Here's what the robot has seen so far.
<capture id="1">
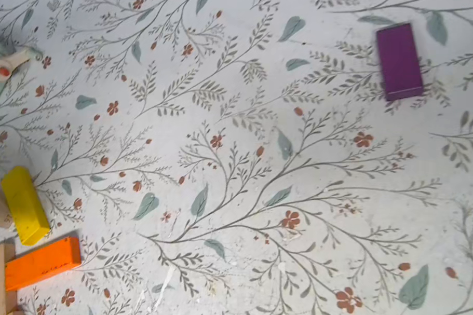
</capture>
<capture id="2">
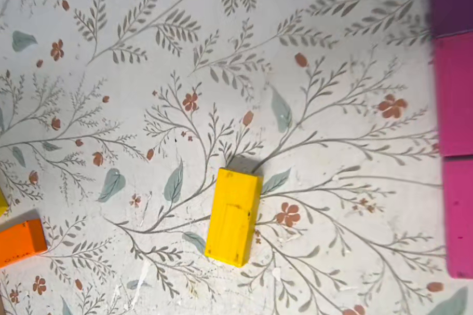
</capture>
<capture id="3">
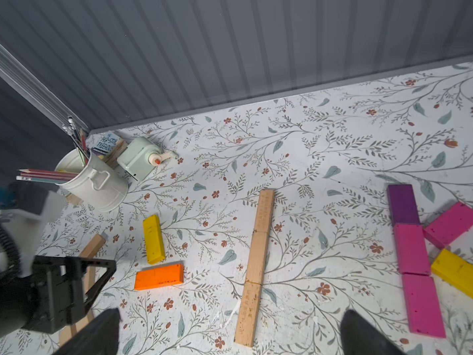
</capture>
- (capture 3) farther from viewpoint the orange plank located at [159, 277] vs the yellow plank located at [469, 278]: the orange plank
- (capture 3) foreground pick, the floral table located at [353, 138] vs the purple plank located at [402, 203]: the purple plank
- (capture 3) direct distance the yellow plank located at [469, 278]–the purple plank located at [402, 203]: 10.3 cm
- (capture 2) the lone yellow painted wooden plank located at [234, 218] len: 6.0 cm
